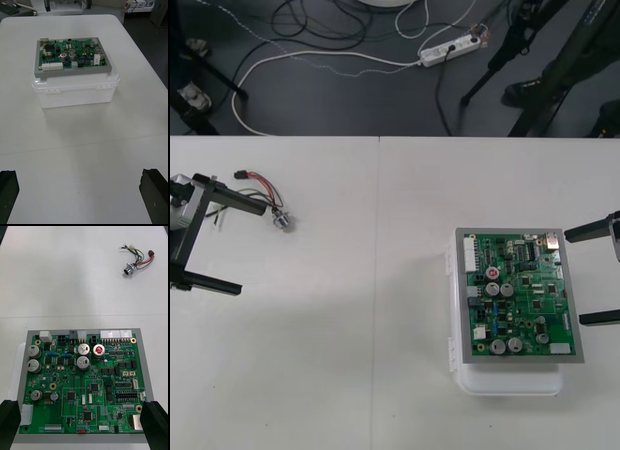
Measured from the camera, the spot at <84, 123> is 43.2 cm away.
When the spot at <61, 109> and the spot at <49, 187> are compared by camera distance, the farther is the spot at <61, 109>.
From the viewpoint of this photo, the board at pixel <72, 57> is 35.1 cm away.
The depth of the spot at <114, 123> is 43.4 cm.
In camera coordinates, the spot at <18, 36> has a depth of 73.2 cm.
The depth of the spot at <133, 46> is 73.0 cm.
